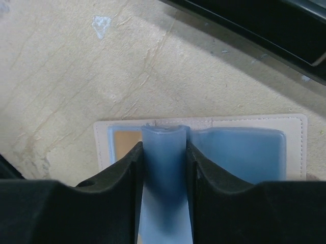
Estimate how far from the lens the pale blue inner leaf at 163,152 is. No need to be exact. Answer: 13 cm.
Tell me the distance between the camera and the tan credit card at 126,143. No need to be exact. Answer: 17 cm.
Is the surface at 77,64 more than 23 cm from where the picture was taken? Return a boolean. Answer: False
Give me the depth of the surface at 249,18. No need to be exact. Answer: 9 cm.
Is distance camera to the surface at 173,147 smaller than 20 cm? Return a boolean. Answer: True
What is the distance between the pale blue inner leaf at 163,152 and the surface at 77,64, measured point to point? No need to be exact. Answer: 11 cm.
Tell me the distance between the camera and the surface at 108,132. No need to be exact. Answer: 17 cm.
